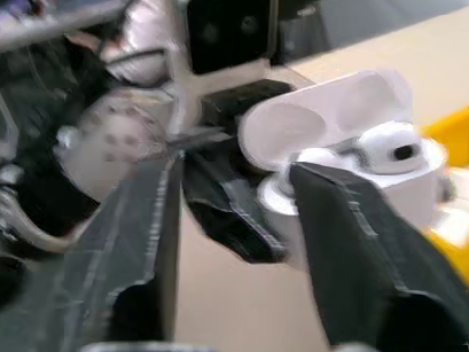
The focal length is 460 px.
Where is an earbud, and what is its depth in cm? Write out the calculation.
Location: (390, 148)
Opposite edges: (358, 155), (421, 142)
Size in pixels = sqrt((421 - 358)^2 + (155 - 142)^2) = 64 px
Real size: about 1.9 cm
Distance from the camera = focal length * real size / size in pixels = 460 * 1.9 / 64 = 13.7 cm
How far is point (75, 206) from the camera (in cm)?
30.2
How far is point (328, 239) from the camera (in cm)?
7.9
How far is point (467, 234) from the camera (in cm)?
31.0
